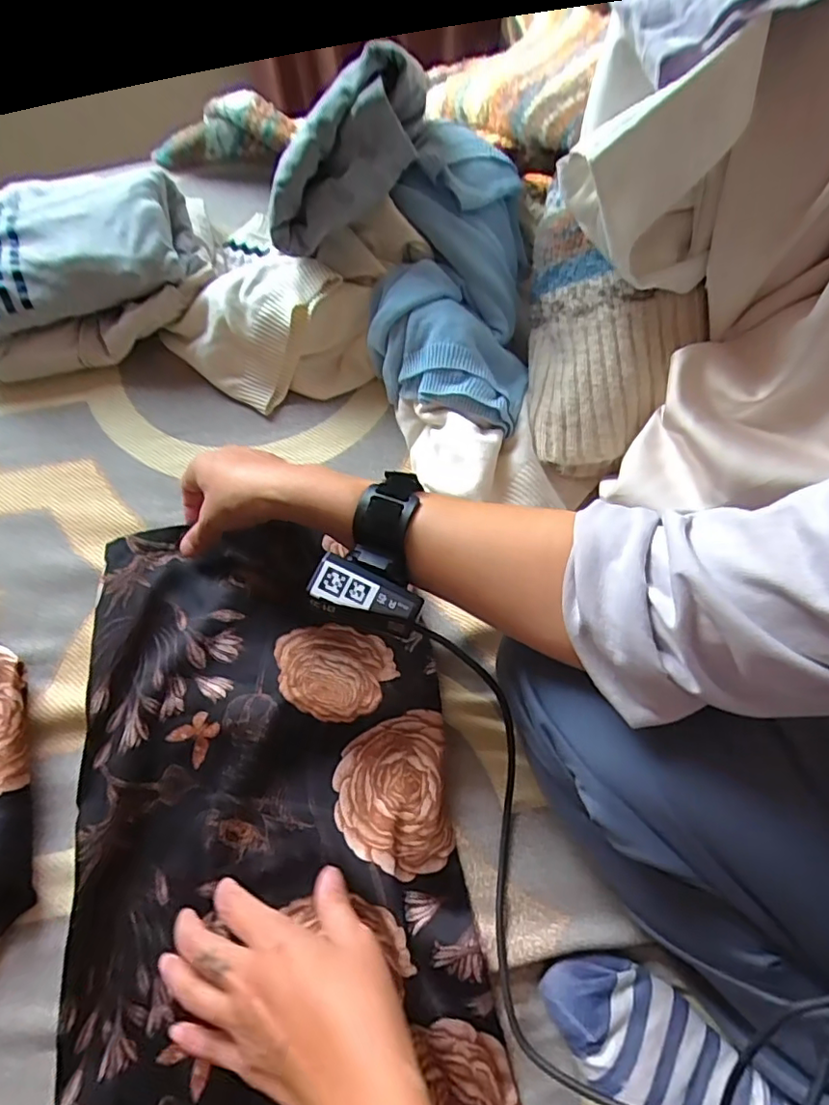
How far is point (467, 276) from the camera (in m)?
0.457
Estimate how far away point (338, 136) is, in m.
0.416
